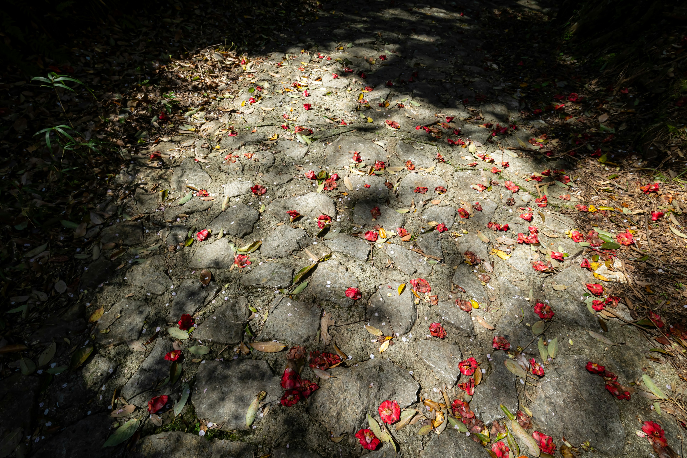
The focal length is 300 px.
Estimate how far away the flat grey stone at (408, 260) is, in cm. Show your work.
Edges: (387, 246), (429, 274)
True size ≈ 38.5 cm
Size in the image = √((429 − 387)² + (274 − 246)²) = 50 px
Depth = focal length × true size / size in the image = 300 × 38.5 / 50 = 231.0 cm
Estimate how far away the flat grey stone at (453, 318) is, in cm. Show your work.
Edges: (447, 300), (465, 336)
True size ≈ 26.7 cm
Size in the image = √((465 − 447)² + (336 − 300)²) = 40 px
Depth = focal length × true size / size in the image = 300 × 26.7 / 40 = 200.2 cm
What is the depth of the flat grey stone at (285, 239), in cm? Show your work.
Edges: (260, 254), (306, 233)
True size ≈ 39.5 cm
Size in the image = √((306 − 260)² + (254 − 233)²) = 51 px
Depth = focal length × true size / size in the image = 300 × 39.5 / 51 = 232.4 cm
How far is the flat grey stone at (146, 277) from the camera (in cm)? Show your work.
Edges: (127, 280), (165, 261)
True size ≈ 30.5 cm
Size in the image = √((165 − 127)² + (280 − 261)²) = 42 px
Depth = focal length × true size / size in the image = 300 × 30.5 / 42 = 217.9 cm
